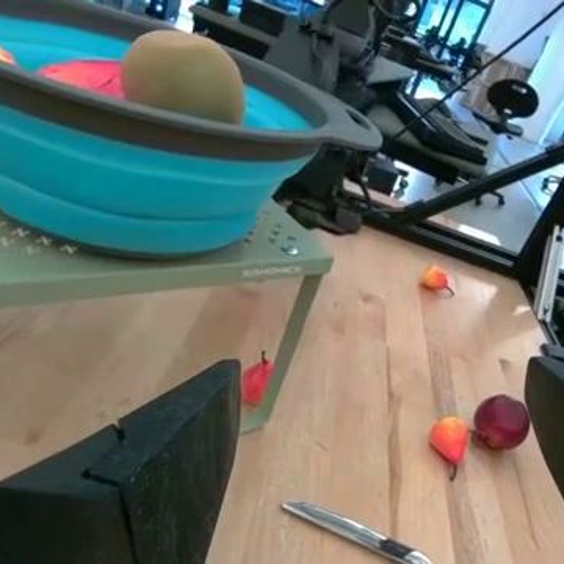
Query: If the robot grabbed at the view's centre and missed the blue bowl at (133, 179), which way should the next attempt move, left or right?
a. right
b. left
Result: b
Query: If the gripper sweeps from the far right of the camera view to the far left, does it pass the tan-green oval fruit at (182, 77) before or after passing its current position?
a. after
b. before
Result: a
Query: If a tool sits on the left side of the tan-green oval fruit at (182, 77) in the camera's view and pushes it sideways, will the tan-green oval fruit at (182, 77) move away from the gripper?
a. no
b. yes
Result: a
